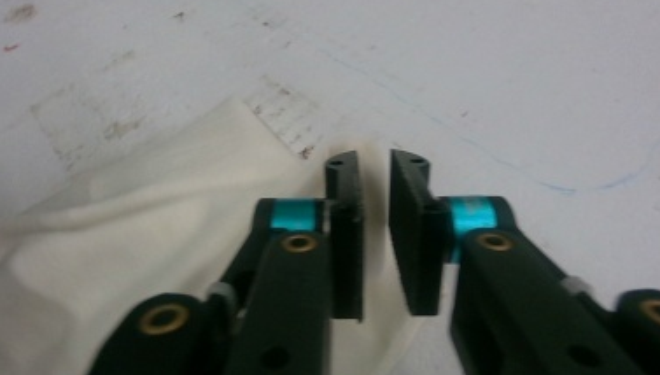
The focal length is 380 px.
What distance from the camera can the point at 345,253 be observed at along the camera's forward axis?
80 millimetres

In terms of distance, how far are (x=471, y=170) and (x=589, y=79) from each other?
0.284ft

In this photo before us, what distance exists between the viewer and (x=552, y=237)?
0.489 feet

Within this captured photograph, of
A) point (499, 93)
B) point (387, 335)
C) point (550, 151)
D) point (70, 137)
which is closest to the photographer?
point (387, 335)

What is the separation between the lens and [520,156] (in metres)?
0.173

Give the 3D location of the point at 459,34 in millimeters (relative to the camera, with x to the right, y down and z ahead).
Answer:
(78, -93, 228)

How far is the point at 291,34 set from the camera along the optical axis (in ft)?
0.833

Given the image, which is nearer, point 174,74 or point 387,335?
point 387,335

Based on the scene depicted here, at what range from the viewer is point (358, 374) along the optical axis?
129mm

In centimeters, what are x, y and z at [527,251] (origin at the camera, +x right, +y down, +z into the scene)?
(3.5, 1.1, 6.7)

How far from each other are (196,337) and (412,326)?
10.3 centimetres

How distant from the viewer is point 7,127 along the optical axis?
0.783ft

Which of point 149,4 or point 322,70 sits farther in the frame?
point 149,4

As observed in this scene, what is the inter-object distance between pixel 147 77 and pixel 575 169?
0.818ft

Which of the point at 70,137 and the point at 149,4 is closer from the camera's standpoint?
the point at 70,137

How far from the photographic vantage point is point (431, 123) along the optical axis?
19.1 cm

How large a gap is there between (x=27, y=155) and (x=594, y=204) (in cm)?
29.3

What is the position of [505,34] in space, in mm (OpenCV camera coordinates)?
(103, -91, 222)

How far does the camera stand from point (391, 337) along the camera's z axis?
0.136 m

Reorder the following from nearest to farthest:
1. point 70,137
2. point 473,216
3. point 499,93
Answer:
1. point 473,216
2. point 499,93
3. point 70,137

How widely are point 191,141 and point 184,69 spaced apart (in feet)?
0.231

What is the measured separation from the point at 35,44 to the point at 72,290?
0.821 feet

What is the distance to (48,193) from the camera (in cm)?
19.9
